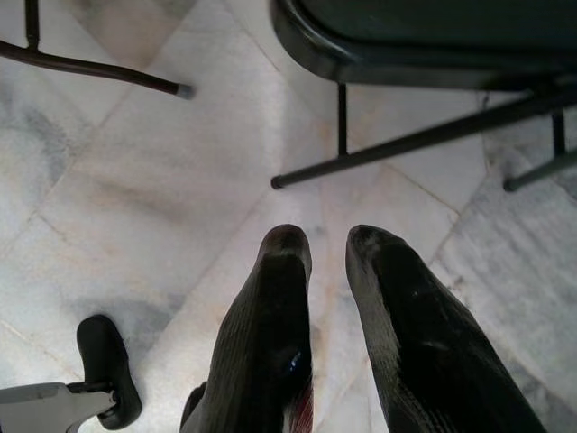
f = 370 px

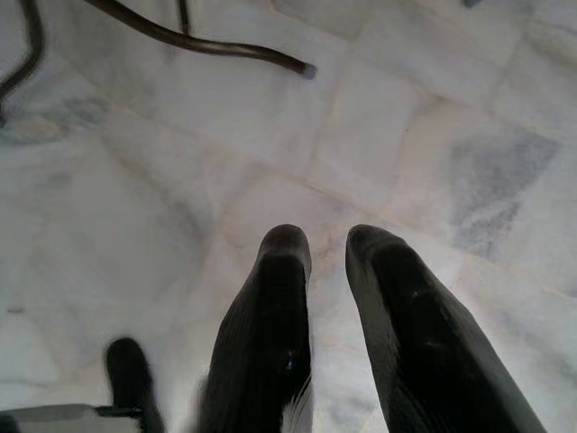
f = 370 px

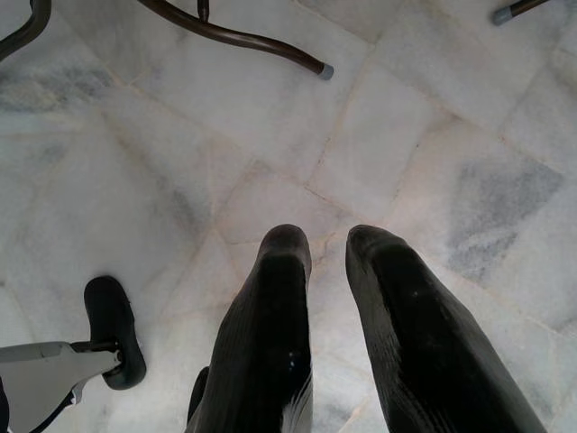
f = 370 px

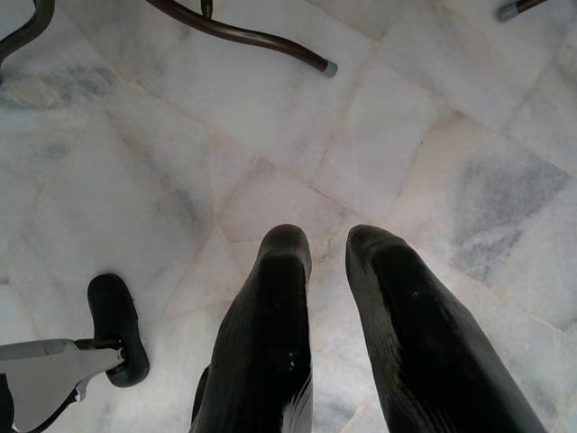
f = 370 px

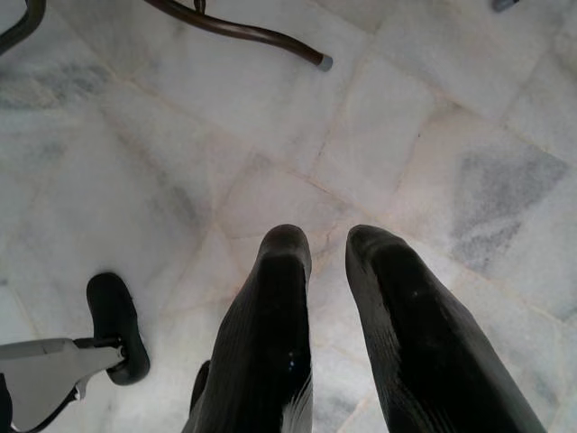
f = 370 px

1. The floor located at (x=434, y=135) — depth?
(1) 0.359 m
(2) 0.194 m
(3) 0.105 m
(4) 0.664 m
4
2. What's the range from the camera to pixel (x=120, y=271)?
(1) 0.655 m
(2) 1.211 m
1
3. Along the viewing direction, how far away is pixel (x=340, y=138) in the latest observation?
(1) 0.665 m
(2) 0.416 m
1
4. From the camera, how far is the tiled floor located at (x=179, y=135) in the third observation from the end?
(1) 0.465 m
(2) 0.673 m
2
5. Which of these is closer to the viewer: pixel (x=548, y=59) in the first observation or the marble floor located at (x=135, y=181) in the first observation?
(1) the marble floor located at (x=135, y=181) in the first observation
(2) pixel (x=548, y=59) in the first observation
2
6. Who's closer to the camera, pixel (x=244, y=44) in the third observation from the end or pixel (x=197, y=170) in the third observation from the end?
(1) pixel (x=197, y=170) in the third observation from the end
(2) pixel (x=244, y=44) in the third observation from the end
2
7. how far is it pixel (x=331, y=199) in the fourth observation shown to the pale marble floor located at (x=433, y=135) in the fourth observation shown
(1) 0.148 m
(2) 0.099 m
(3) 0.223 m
3
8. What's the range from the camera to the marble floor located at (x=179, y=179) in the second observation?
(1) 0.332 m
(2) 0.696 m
2
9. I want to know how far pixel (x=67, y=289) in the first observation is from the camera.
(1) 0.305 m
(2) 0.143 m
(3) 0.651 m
3
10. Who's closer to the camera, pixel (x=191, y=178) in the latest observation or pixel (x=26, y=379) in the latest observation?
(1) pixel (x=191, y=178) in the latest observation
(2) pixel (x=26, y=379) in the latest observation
2
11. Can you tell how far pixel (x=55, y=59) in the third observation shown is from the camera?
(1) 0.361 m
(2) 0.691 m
2
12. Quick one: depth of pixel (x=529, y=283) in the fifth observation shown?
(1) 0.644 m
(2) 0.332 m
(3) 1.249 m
1
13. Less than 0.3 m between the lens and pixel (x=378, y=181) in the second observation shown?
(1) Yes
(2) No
2
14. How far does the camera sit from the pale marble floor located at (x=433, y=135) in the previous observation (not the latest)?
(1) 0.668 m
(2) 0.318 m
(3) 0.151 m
1
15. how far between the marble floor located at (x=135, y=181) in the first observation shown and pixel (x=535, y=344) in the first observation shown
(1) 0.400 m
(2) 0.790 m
2
